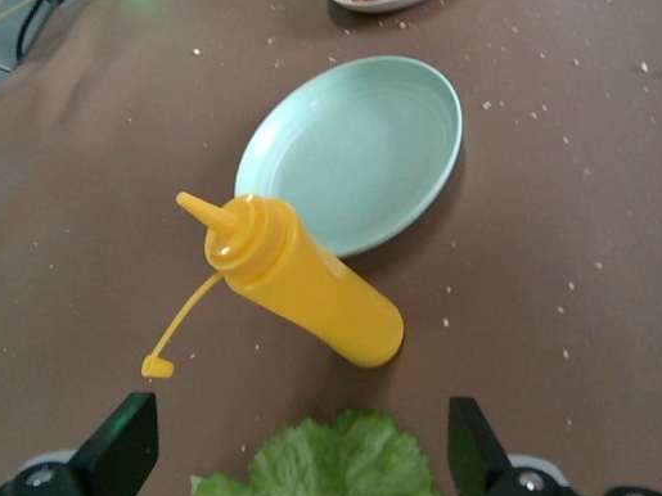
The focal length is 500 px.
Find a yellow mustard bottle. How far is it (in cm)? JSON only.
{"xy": [261, 248], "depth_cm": 21.1}
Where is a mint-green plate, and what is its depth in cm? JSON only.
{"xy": [357, 149], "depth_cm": 42.0}
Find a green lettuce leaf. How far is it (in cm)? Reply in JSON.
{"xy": [352, 474], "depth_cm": 28.2}
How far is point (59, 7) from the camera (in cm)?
101.5
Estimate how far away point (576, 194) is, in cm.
31.9
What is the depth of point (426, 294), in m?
0.329
